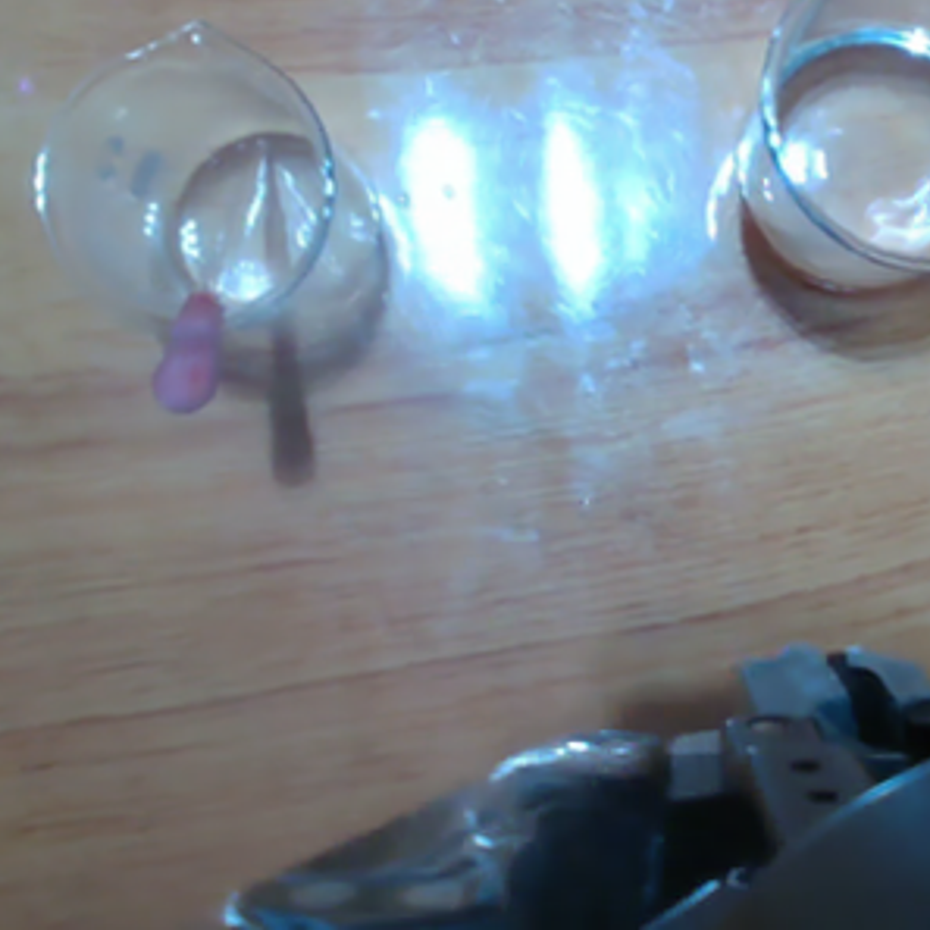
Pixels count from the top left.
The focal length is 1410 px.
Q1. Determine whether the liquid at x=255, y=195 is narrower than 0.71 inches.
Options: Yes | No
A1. No

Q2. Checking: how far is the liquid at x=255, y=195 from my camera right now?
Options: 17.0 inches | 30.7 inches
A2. 17.0 inches

